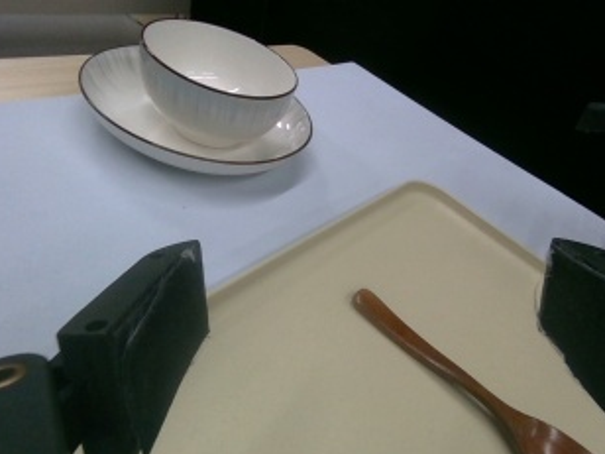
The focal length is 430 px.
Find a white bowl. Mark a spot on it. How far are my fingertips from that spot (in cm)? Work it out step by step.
Where the fingertips would meet: at (368, 264), depth ≈ 11.4 cm
White bowl: at (215, 69), depth ≈ 35.7 cm
Ahead = object depth - fingertip depth = 35.7 - 11.4 = 24.3 cm
Right of the fingertips ≈ -10.8 cm
Down from the fingertips ≈ -14.7 cm
Total distance = √(ahead² + right² + down²) = √(24.3² + (-10.8)² + (-14.7)²) = 30.4 cm
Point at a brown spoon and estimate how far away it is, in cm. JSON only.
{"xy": [547, 451], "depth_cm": 22.6}
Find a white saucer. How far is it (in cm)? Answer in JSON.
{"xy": [112, 91], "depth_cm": 33.5}
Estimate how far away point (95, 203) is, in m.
0.265
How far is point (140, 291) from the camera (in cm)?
6.9
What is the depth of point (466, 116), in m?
1.222
